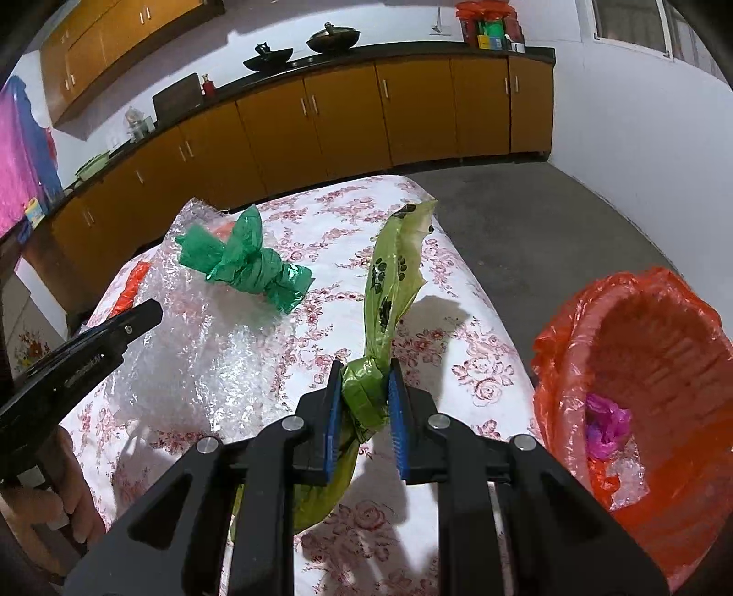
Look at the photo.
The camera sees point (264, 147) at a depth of 52.1 in.
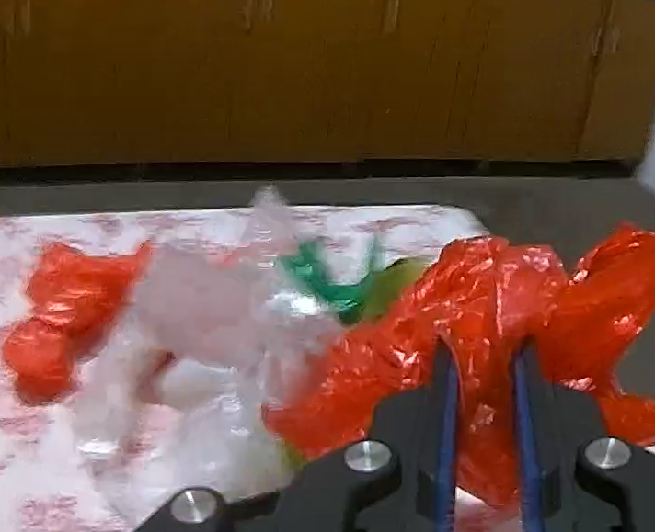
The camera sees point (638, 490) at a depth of 2.6 in.
